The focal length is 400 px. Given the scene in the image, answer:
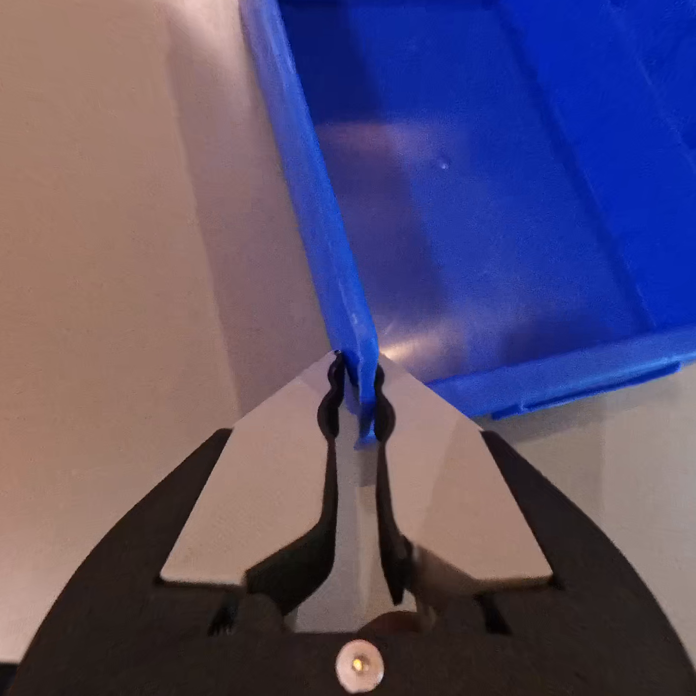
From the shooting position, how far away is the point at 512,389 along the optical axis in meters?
0.143

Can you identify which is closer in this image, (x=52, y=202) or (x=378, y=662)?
(x=378, y=662)

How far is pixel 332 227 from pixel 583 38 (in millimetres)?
243

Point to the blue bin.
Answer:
(309, 206)

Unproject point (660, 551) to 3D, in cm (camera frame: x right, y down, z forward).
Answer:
(15.3, 10.1, 18.0)

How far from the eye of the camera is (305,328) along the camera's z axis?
0.197 metres

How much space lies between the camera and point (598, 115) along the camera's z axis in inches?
9.78

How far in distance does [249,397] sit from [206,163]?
12.9cm

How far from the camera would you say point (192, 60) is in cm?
24.6

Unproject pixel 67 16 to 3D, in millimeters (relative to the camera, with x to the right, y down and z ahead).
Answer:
(-152, -177, 243)

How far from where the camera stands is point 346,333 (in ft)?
0.406

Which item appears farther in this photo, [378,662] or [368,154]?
[368,154]

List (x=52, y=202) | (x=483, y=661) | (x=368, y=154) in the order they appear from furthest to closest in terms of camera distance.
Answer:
(x=368, y=154), (x=52, y=202), (x=483, y=661)

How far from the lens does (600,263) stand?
0.237 metres

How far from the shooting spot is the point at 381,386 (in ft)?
0.371

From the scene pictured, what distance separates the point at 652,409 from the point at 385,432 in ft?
0.610

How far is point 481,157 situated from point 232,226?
6.06 inches

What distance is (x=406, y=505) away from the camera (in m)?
0.073
